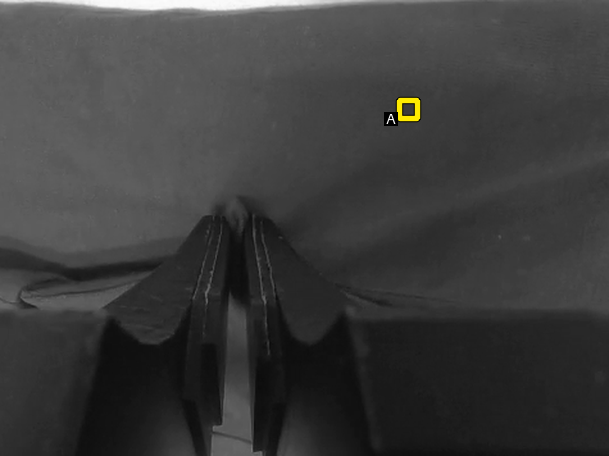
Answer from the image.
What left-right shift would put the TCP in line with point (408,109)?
45 mm right
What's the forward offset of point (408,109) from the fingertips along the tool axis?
approx. 8 mm
